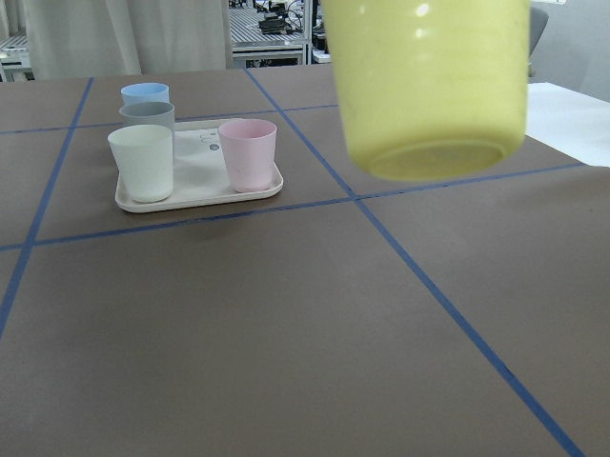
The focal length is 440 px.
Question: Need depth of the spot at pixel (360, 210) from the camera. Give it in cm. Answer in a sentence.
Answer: In camera coordinates, the spot at pixel (360, 210) has a depth of 56.6 cm.

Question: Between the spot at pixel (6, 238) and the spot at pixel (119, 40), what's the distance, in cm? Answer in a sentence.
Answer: The actual distance between the spot at pixel (6, 238) and the spot at pixel (119, 40) is close to 130.2 cm.

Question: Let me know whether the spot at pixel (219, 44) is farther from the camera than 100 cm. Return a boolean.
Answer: True

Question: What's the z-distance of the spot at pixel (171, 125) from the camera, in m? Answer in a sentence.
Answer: Measured from the camera, the spot at pixel (171, 125) is 0.639 m away.

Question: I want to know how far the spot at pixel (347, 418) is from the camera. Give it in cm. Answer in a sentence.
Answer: The depth of the spot at pixel (347, 418) is 31.4 cm.

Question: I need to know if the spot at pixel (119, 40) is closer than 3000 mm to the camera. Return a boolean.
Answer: True

